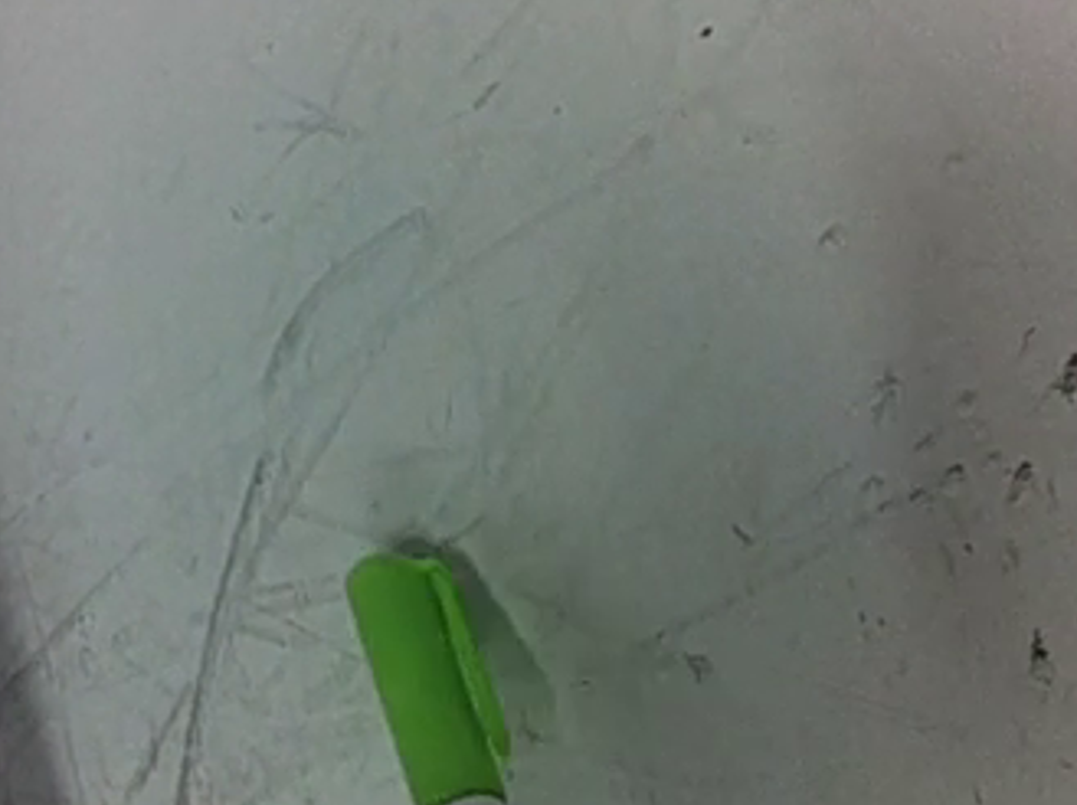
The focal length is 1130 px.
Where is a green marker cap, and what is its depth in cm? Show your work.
Location: (430, 672)
Edges: (381, 693), (484, 660)
Size in pixels = √((484 − 381)² + (693 − 660)²) = 108 px
Actual size ≈ 1.4 cm
Distance from the camera = focal length × actual size ÷ size in pixels = 1130 × 1.4 ÷ 108 = 14.6 cm
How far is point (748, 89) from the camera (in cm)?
15.3
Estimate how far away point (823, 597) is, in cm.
13.5
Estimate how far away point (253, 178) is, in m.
0.198
